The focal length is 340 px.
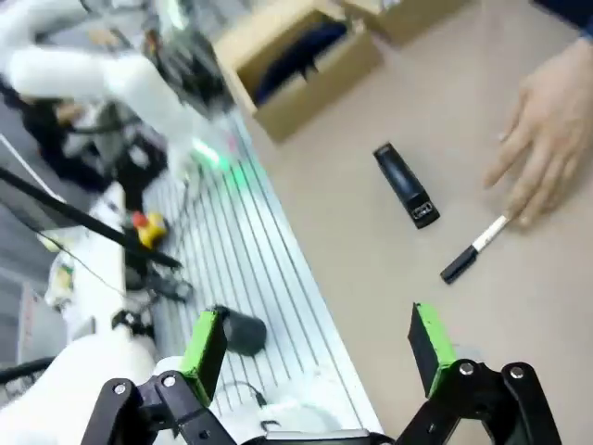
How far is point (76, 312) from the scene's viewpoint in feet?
2.93

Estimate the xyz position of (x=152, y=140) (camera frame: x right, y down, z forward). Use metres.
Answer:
(-1.135, -0.708, 2.423)

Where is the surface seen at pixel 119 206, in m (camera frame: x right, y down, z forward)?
(-0.576, -0.079, 0.994)

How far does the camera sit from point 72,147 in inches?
96.48

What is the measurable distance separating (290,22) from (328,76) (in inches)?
7.80

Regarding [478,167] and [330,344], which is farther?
[330,344]

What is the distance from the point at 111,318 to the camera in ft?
2.45

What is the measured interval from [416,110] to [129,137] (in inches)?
103.91

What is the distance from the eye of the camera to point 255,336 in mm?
601

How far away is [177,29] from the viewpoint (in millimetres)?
1985

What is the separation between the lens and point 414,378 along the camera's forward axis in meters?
0.32

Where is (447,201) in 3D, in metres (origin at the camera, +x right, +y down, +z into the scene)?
(0.185, -0.035, 0.384)

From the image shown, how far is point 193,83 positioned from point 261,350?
8.246 ft

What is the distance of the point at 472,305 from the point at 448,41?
0.44m

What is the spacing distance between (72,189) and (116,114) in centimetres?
99.9

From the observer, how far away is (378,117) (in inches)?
19.50

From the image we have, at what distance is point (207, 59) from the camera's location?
2.30 meters

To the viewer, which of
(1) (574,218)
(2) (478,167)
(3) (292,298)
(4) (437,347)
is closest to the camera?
(4) (437,347)

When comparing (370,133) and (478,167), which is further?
(370,133)

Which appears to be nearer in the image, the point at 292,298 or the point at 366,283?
the point at 366,283

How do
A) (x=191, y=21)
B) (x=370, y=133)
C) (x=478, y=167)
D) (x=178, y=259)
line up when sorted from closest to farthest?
1. (x=478, y=167)
2. (x=370, y=133)
3. (x=178, y=259)
4. (x=191, y=21)

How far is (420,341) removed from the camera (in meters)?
0.12

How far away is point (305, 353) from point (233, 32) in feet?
2.42
